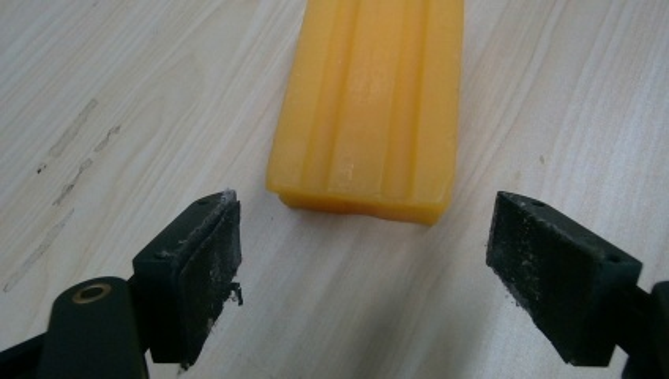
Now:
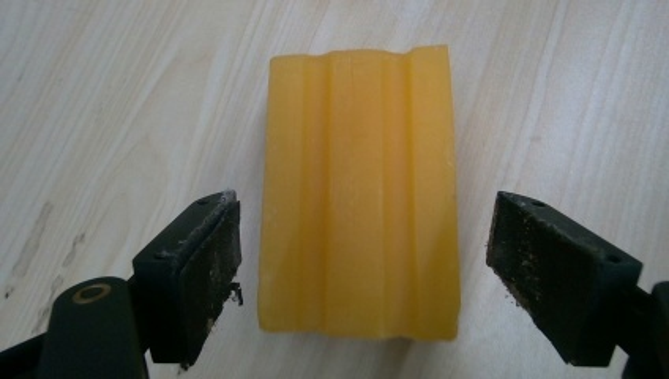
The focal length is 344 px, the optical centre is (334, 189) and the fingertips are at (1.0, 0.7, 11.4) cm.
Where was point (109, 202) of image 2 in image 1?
[148, 103]
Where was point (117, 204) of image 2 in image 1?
[154, 105]
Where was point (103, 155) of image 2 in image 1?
[151, 65]
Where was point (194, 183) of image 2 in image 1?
[226, 93]
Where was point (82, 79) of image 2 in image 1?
[147, 8]
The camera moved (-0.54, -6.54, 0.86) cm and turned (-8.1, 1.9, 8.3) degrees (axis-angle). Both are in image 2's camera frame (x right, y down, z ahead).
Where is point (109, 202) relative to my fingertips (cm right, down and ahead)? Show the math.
Same point in image 1: (148, 103)
Lens distortion: small
With the camera's turn undone = (148, 103) rotated by (8.1, -1.9, -8.3) degrees = (110, 78)
Disparity in y = 78 − 202 = -124 px
Pixels from centre = 78 − 189 = -111 px
Depth = (focal length × move down − pixels from centre × move ahead) ÷ disparity = (344 × (-6.54) − (-111) × 0.86) ÷ (-124) = (-2249.76 − (-95.46)) ÷ (-124) = -2154.3 ÷ (-124) = 17.4 cm
Right of the camera = (x − centre x) × depth ÷ focal length = (109 − 334) × 17.4 ÷ 344 = -11.4 cm
Down from the camera = (y − centre y) × depth ÷ focal length = (202 − 189) × 17.4 ÷ 344 = 0.7 cm
From the fingertips = (right, down, depth) − fingertips = (-11.4, 0.7, 17.4) − (1.0, 0.7, 11.4) = (-12.4, 0.0, 6.0) cm
Is that point where the fingertips would close? no
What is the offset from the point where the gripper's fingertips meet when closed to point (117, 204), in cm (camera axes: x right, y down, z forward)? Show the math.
Same point in image 1: (154, 105)
Lens distortion: small
With the camera's turn undone = (154, 105) rotated by (8.1, -1.9, -8.3) degrees = (117, 79)
Disparity in y = 79 − 204 = -125 px
Pixels from centre = 79 − 189 = -110 px
Depth = (focal length × move down − pixels from centre × move ahead) ÷ disparity = (344 × (-6.54) − (-110) × 0.86) ÷ (-125) = (-2249.76 − (-94.6)) ÷ (-125) = -2155.16 ÷ (-125) = 17.2 cm
Right of the camera = (x − centre x) × depth ÷ focal length = (117 − 334) × 17.2 ÷ 344 = -10.8 cm
Down from the camera = (y − centre y) × depth ÷ focal length = (204 − 189) × 17.2 ÷ 344 = 0.8 cm
From the fingertips = (right, down, depth) − fingertips = (-10.8, 0.8, 17.2) − (1.0, 0.7, 11.4) = (-11.8, 0.1, 5.8) cm
Is that point where the fingertips would close? no
